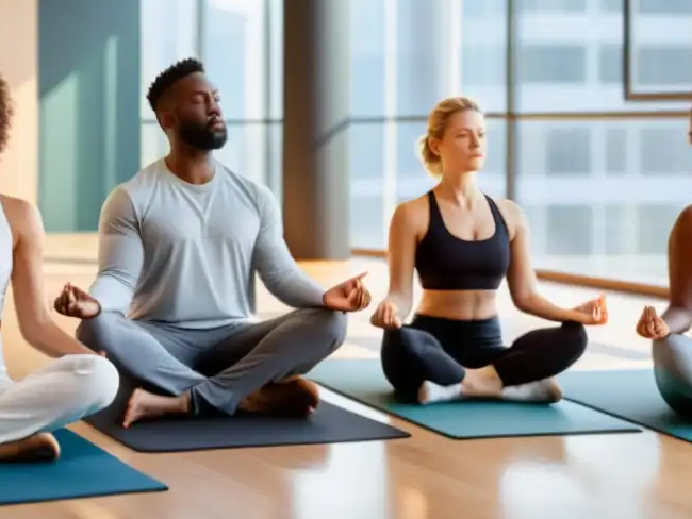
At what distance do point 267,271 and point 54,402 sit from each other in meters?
1.00

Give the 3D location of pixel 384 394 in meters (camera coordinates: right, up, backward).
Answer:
(0.12, -0.40, -4.70)

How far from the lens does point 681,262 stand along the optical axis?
4.23m

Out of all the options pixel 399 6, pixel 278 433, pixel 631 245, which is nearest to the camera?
pixel 278 433

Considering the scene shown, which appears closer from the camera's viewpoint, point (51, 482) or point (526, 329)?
point (51, 482)

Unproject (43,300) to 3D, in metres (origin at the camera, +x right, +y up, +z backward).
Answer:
(-0.71, -0.10, -3.72)

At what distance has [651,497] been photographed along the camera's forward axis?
3.33 m

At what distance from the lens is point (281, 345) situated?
4.18 metres

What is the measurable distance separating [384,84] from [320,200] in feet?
3.47

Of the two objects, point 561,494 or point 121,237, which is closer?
point 561,494

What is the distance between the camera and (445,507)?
3.21 m

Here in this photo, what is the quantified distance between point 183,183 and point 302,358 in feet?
1.99

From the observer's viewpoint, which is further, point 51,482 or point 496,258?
point 496,258

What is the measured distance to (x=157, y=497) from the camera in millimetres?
3282

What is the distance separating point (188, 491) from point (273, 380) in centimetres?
94

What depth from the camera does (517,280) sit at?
4.64 metres

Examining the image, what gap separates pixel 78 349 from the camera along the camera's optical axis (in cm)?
368

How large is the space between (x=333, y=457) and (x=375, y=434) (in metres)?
0.29

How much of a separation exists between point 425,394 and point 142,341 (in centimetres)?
86

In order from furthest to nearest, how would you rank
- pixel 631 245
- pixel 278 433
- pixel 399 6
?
pixel 399 6
pixel 631 245
pixel 278 433

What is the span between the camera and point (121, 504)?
10.5ft

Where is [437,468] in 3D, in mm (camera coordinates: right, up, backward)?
(208, -477, -3622)

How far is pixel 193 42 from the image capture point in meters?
11.4
